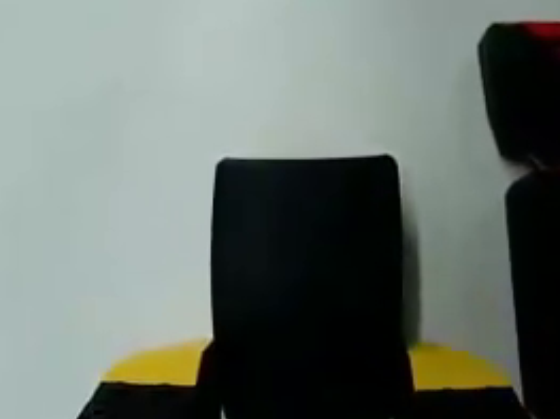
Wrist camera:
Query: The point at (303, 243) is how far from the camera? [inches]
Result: Roughly 4.3 in.
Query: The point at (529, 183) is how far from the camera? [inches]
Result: Roughly 4.4 in.
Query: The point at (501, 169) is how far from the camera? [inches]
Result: Roughly 5.7 in.
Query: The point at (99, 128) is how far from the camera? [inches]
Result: Roughly 6.5 in.
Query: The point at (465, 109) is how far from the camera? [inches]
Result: Roughly 5.9 in.
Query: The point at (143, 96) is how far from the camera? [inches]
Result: Roughly 6.5 in.
